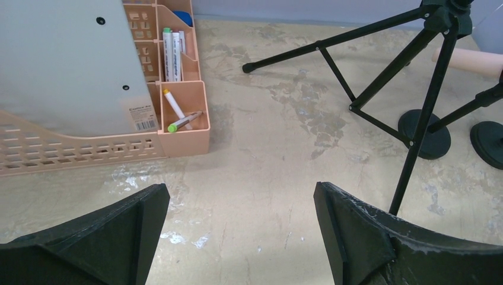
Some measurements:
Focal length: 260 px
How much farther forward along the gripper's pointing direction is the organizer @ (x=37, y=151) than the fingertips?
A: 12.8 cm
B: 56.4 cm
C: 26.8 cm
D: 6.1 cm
A
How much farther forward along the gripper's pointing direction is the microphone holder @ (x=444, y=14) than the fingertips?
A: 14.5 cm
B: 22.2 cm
B
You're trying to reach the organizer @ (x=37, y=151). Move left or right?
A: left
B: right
A
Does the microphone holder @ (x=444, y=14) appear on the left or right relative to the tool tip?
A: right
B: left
A
